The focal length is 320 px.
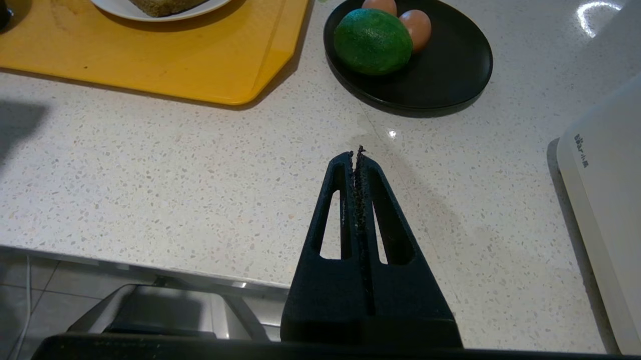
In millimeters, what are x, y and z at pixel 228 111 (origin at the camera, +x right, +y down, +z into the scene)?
(-92, -69, 316)

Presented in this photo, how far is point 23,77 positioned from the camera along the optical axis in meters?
0.317

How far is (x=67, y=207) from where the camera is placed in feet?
0.855

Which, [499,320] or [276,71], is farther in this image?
[276,71]

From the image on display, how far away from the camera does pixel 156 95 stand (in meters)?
0.318

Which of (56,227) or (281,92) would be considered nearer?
(56,227)

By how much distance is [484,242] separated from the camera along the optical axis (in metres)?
0.278

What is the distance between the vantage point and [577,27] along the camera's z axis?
16.50 inches

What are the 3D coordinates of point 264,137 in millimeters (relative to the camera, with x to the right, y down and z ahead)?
(-55, -42, 305)

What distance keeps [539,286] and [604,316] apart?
0.175ft

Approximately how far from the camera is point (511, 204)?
297 mm

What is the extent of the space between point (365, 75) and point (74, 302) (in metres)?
1.081

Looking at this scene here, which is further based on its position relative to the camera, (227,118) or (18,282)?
(18,282)

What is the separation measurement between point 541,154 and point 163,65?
398 mm

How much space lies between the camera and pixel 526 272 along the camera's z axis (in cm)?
26.9

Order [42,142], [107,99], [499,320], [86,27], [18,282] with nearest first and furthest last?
1. [499,320]
2. [42,142]
3. [107,99]
4. [86,27]
5. [18,282]

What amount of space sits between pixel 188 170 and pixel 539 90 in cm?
38.6

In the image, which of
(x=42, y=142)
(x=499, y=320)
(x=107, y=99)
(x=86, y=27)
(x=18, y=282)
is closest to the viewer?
(x=499, y=320)

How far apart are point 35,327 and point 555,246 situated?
1227mm

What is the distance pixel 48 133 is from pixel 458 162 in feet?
1.248

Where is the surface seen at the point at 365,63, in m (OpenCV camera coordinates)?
(0.042, -0.114, 0.311)

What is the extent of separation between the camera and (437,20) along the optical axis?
0.392 metres

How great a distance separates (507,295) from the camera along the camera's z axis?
0.259m
